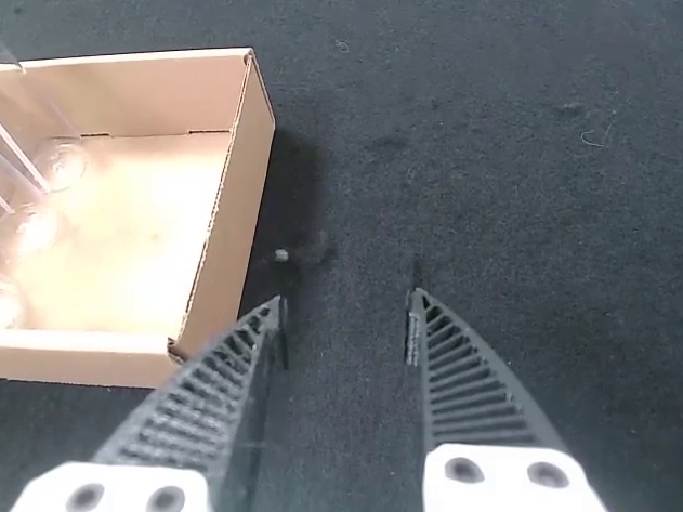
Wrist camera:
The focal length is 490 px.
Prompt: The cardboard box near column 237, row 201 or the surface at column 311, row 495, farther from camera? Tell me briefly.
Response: The cardboard box near column 237, row 201 is further away.

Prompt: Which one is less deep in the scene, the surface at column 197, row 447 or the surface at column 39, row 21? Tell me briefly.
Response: Pretty sure it's the surface at column 197, row 447.

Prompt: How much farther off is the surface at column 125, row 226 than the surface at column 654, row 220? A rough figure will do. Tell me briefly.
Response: Just about 5 cm.

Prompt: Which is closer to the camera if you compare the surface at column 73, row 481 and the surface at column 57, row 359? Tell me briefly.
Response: The surface at column 73, row 481, I think.

